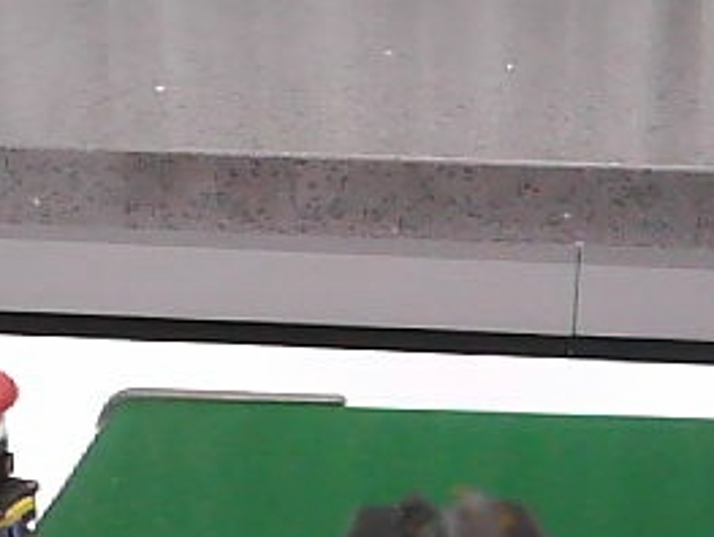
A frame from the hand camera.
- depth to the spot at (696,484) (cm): 39
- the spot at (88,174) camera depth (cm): 62
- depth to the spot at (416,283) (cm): 63
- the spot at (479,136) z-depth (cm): 62
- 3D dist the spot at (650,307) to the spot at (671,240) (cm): 4
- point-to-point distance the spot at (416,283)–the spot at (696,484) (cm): 26
